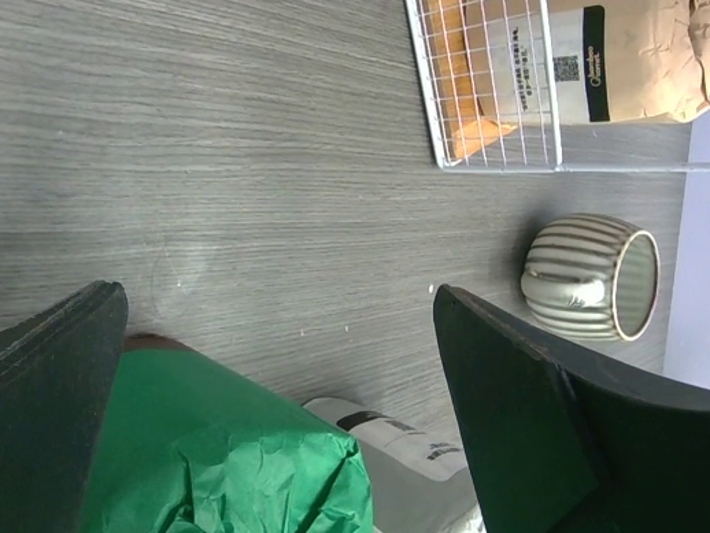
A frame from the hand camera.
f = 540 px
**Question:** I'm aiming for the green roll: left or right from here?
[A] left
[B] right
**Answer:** A

